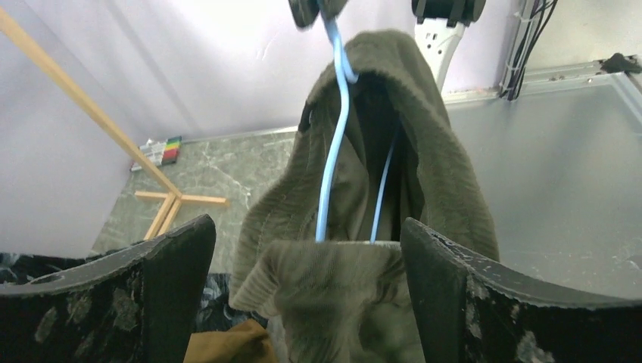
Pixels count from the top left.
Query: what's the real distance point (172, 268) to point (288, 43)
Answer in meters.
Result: 0.710 meters
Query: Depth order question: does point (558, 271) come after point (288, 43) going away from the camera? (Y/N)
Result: N
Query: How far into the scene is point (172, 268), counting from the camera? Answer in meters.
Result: 0.106 meters
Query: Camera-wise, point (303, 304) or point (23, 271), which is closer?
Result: point (303, 304)
